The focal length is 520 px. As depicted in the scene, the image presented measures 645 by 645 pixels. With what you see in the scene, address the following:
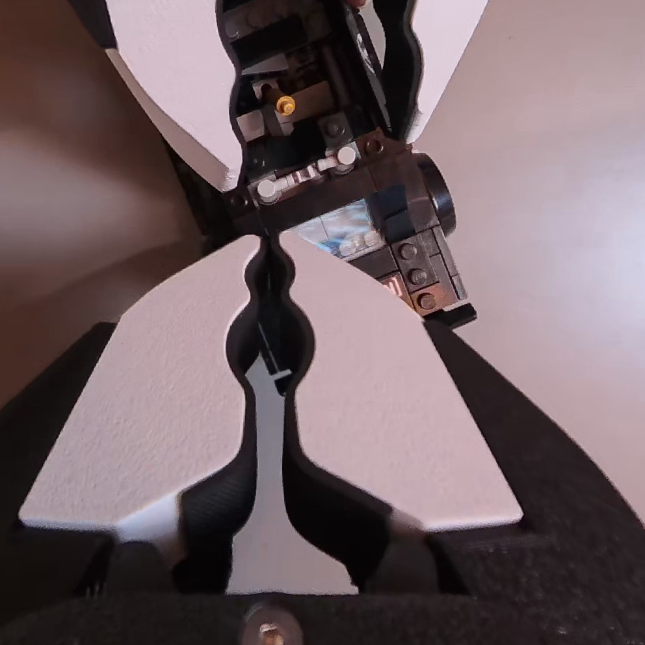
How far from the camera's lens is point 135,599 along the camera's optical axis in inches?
2.12

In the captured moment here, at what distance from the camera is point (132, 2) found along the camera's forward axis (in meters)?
0.090

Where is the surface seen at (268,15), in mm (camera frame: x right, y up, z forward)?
(-17, 91, 145)

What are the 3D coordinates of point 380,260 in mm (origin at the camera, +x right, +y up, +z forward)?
(16, 20, 157)

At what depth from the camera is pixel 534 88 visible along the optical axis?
179 millimetres

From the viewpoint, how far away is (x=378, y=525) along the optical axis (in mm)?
69

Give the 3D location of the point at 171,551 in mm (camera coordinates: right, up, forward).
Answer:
(-20, -29, 70)

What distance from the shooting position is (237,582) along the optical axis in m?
0.202

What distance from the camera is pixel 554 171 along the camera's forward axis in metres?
0.185

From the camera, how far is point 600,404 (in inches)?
7.86

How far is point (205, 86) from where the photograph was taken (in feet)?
0.356

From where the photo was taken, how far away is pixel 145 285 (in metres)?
0.181
